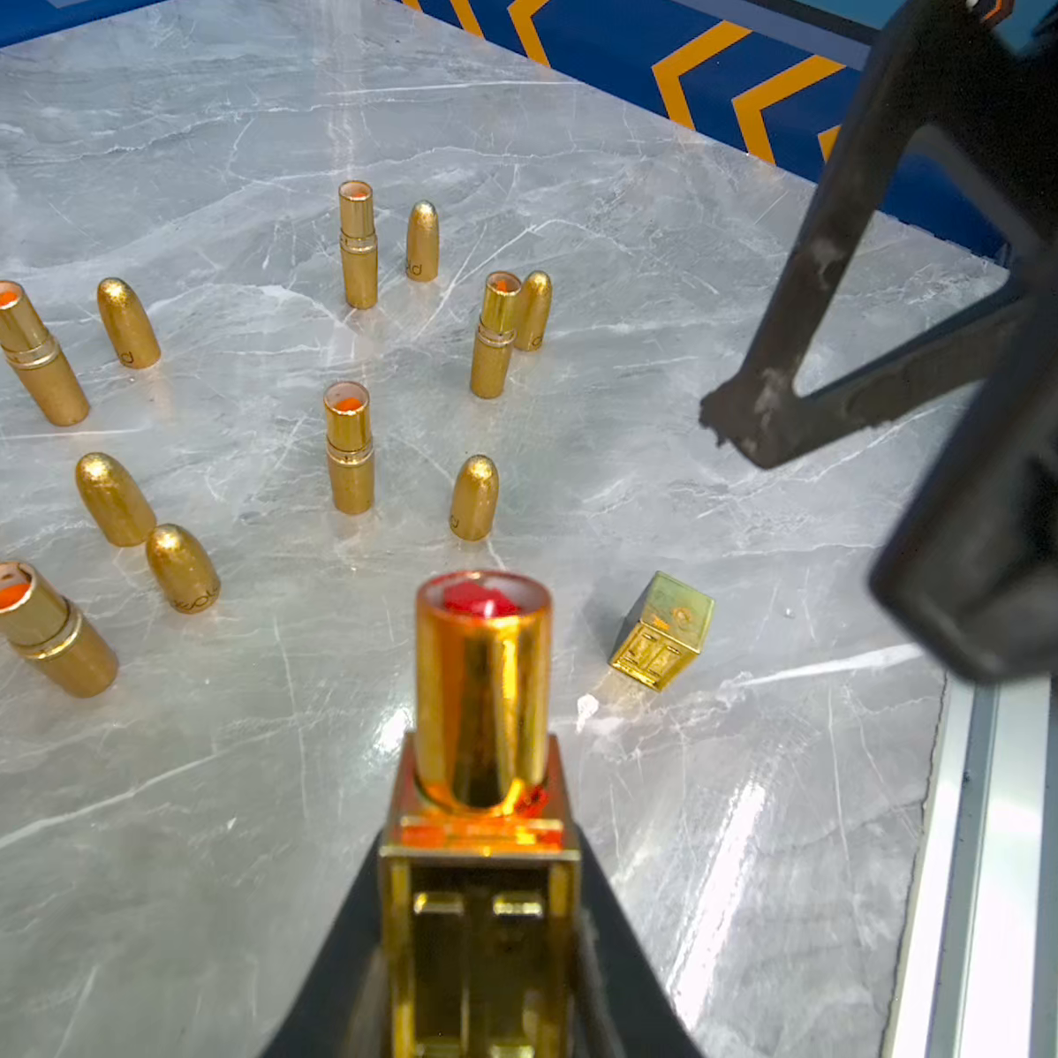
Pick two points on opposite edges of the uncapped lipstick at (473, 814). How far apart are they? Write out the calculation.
Actual size ≈ 2.2 cm
Edges: (389, 814), (570, 814)
Size in the image = 570 − 389 = 181 px
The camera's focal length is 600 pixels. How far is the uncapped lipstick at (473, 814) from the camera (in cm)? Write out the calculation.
Distance = focal length × actual size ÷ size in the image = 600 × 2.2 ÷ 181 = 7.3 cm
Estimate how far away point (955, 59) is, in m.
0.104
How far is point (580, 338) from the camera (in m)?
0.343
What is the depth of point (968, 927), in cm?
20.5
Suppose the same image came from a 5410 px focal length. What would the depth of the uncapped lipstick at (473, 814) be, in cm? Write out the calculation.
Distance = focal length × actual size ÷ size in the image = 5410 × 2.2 ÷ 181 = 65.8 cm
